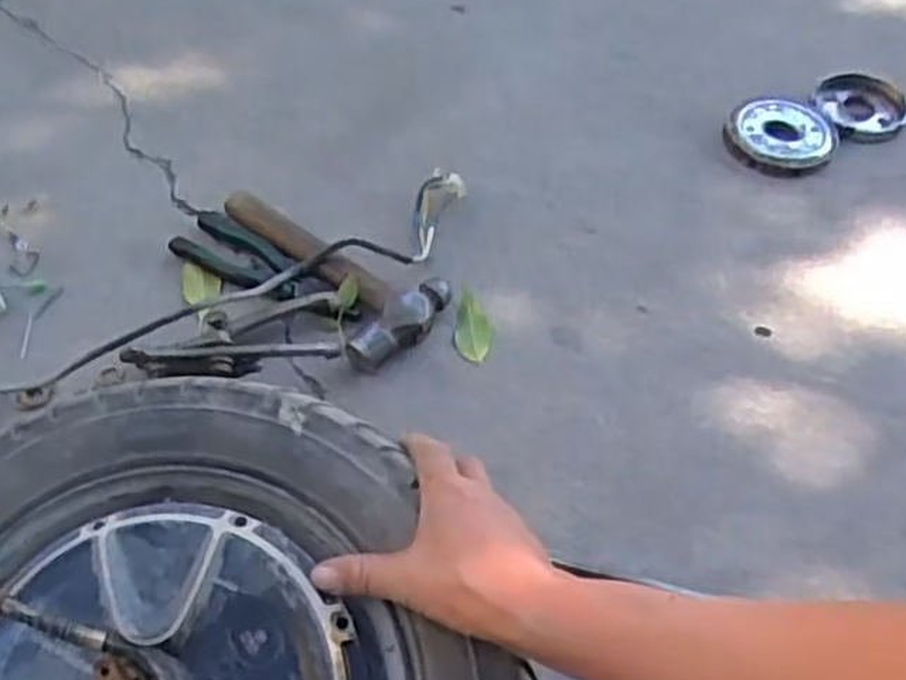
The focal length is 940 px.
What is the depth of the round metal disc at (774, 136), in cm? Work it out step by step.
Opposite edges: (723, 136), (838, 136)
Actual size: about 11.7 cm
Size in the image = 838 - 723 = 115 px
Distance from the camera = focal length * actual size / size in the image = 940 * 11.7 / 115 = 95.6 cm
